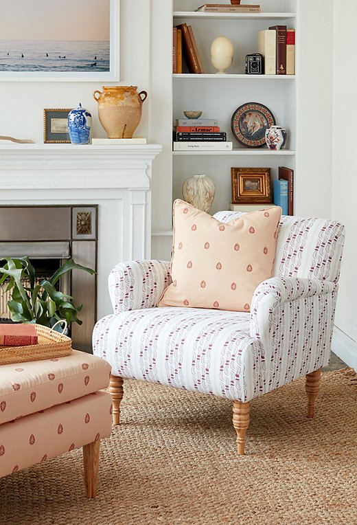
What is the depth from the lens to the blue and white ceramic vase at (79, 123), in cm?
386.5
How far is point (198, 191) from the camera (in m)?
4.164
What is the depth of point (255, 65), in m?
4.160
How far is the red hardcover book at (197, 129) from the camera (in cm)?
413.7
